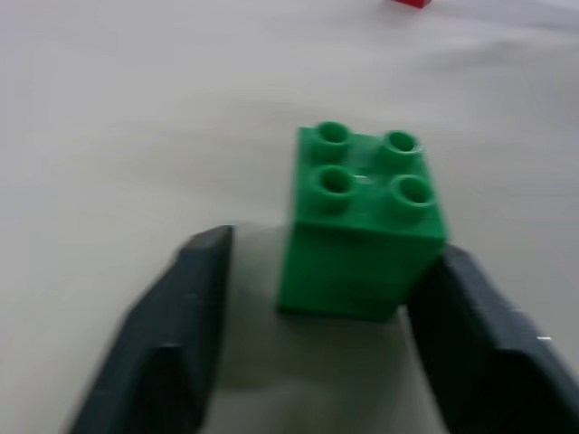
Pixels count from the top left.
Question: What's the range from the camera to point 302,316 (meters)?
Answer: 0.087

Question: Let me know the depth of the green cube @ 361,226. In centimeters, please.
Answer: 7.1

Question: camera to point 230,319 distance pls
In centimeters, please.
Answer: 8.6

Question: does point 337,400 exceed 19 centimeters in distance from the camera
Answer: no

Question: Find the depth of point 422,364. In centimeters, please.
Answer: 7.5

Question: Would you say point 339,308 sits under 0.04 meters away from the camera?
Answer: no

